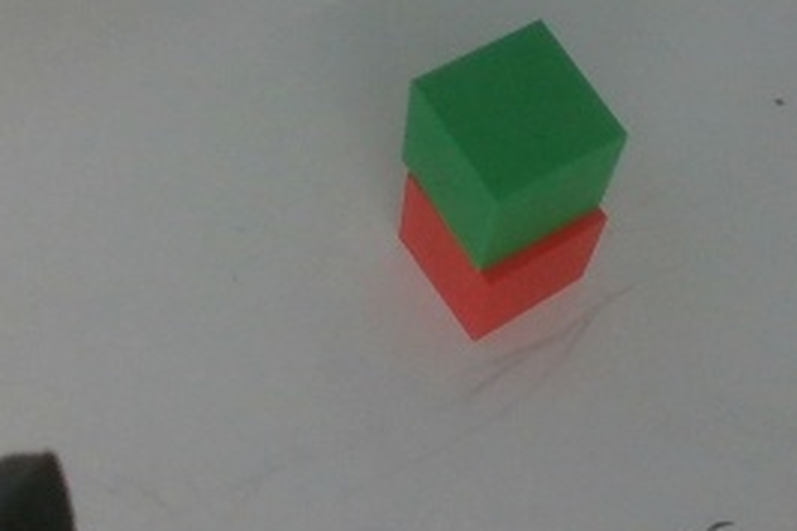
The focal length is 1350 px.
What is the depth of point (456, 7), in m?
0.570
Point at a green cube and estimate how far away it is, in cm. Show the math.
Position in the image: (510, 133)
Opposite edges: (426, 188), (596, 92)
Apparent span = √((596 - 426)² + (188 - 92)²) = 195 px
Real span ≈ 6.4 cm
Distance from the camera = focal length × real span / apparent span = 1350 × 6.4 / 195 = 44.3 cm
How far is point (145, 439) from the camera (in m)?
0.469
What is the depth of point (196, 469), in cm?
46.5
